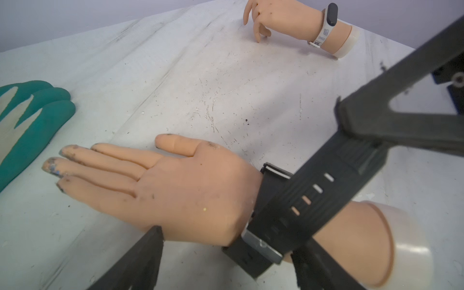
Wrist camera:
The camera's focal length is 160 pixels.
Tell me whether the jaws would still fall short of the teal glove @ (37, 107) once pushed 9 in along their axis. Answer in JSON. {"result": false}
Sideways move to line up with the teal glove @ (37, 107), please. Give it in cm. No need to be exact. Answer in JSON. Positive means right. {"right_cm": -22}
